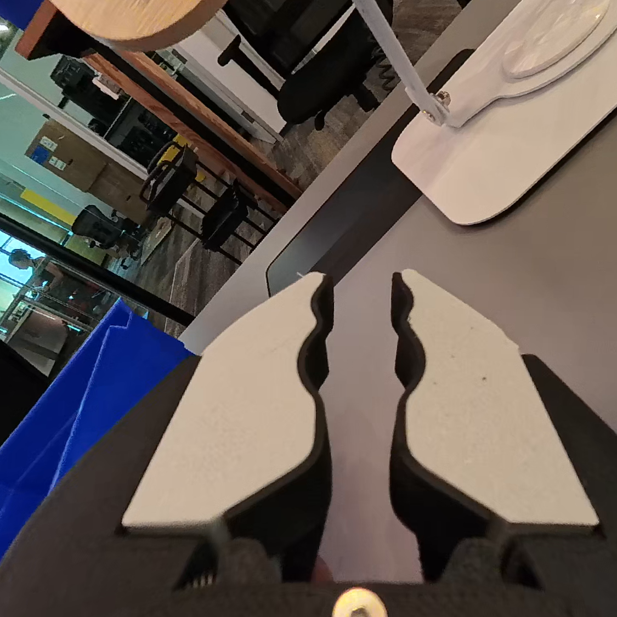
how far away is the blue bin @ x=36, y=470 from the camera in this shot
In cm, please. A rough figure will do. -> 38 centimeters
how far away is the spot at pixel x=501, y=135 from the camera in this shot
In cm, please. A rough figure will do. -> 24 centimeters
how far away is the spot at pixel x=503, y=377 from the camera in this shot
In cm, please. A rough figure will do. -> 8 centimeters
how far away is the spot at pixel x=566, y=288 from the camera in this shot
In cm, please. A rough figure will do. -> 16 centimeters
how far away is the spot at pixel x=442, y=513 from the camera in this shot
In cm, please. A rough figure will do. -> 6 centimeters
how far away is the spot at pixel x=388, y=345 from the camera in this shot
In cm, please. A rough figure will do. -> 23 centimeters
